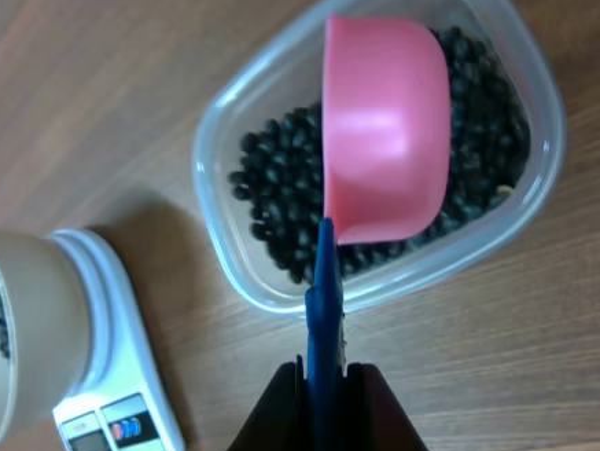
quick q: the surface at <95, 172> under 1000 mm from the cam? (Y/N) Y.
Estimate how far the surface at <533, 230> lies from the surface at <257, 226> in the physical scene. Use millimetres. 136
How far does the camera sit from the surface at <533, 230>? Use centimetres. 20.6
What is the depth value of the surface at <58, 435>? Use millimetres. 482
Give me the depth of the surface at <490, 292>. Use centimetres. 21.9
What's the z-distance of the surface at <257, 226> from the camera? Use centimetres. 23.2
